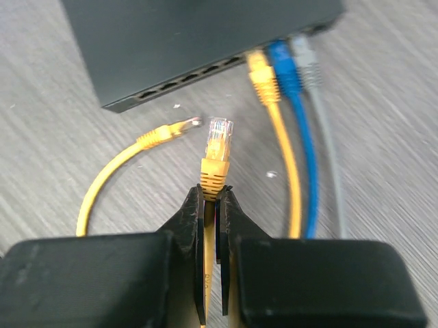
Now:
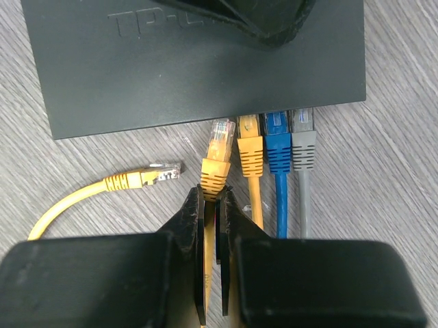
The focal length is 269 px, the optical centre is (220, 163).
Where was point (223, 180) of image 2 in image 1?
moved
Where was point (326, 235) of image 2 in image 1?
[346, 194]
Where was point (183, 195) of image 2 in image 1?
hidden
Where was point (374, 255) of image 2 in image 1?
on the gripper
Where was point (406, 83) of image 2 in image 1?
[394, 52]
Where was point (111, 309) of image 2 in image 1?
on the gripper
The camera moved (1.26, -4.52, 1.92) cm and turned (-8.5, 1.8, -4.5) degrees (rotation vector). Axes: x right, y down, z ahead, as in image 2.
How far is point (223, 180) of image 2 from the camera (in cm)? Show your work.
Match in image 1: it moved, so can't triangulate
Depth by eye ≈ 13.6 cm
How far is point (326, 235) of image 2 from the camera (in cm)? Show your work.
Match in image 1: (346, 194)
Lens distortion: small
Corrected for the turn = (346, 194) rotated by (8.5, -1.8, 4.5) degrees = (334, 163)
Shift in y = 163 - 235 = -72 px
Pixels from centre = 163 - 163 = 0 px
Depth = (focal length · move down - pixels from centre · move ahead) / shift = (269 · (-4.52) - 0 · 1.92) / (-72) = (-1215.88 - 0) / (-72) = -1215.88 / (-72) = 16.9 cm
